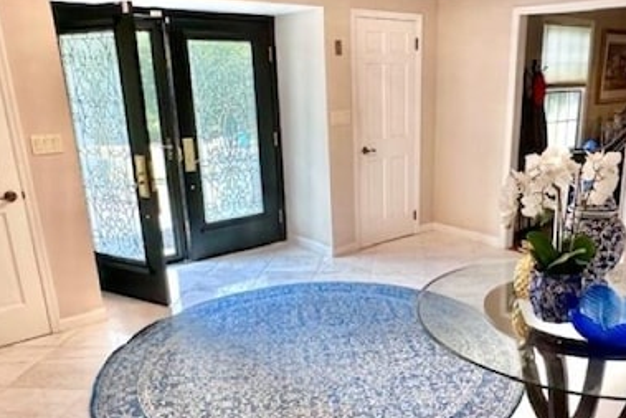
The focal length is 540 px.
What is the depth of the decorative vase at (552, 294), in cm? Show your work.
Opposite edges: (529, 289), (582, 289)
Physical size ≈ 18.2 cm
Size in pixels = 582 - 529 = 53 px
Distance = focal length × physical size / size in pixels = 540 × 18.2 / 53 = 185.4 cm
